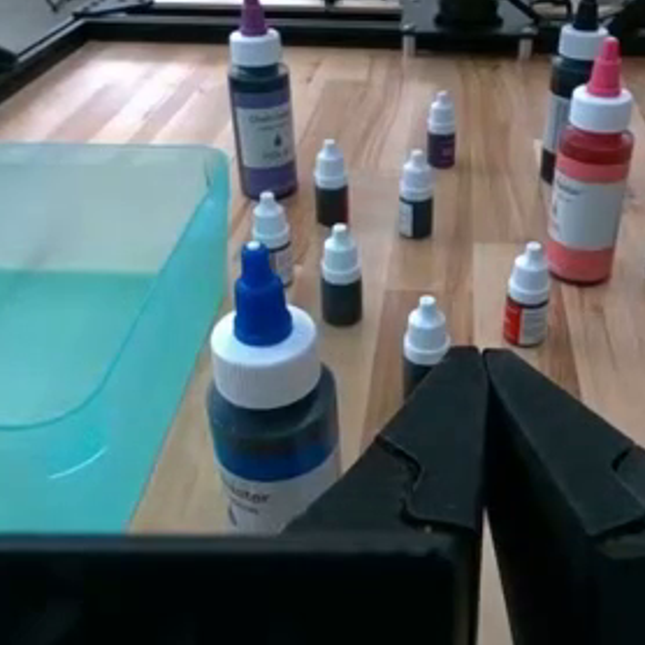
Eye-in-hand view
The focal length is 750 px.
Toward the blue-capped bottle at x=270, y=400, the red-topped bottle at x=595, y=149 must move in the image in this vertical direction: down.
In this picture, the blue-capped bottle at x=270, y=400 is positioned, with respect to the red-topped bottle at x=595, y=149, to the left.
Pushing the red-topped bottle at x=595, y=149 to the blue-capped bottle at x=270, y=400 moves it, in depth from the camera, closer
